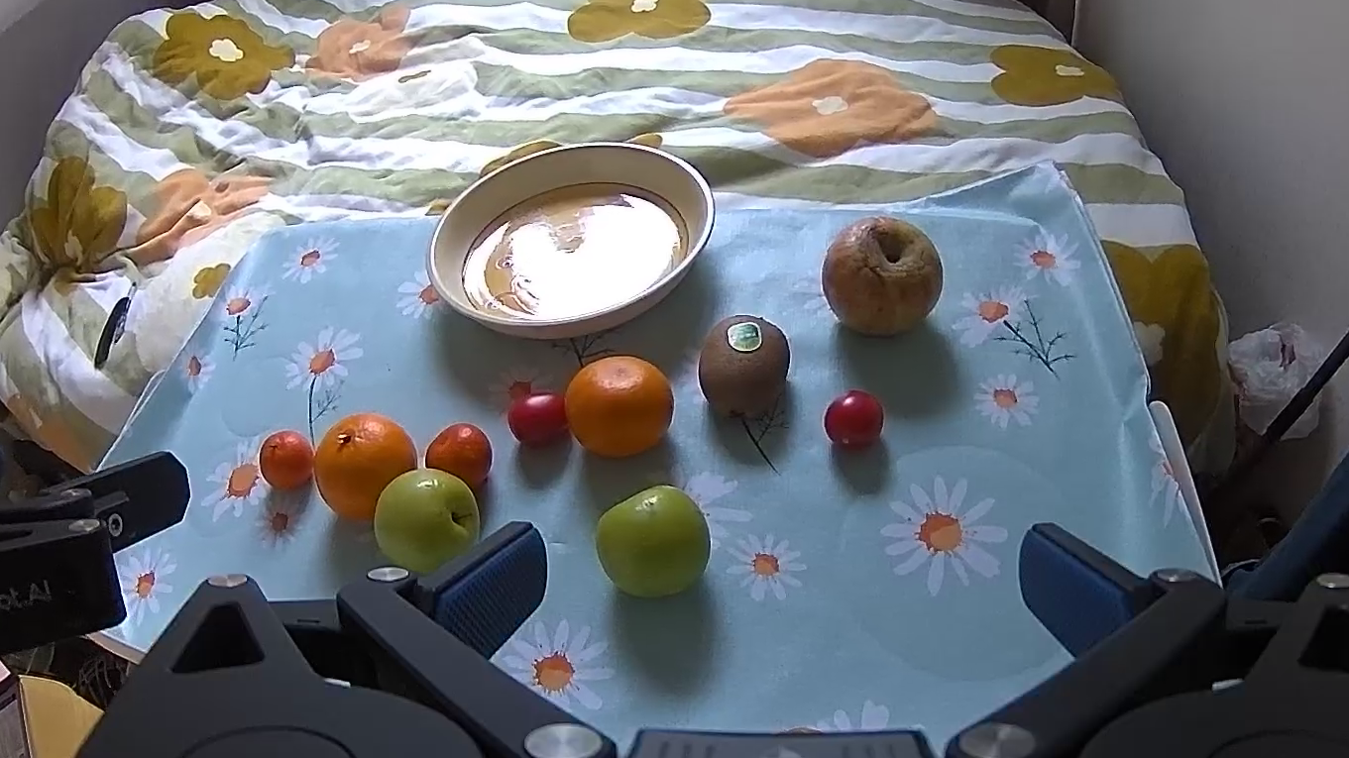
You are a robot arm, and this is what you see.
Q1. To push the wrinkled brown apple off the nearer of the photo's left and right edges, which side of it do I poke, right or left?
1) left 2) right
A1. 1)

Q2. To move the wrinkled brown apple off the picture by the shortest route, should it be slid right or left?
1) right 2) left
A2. 1)

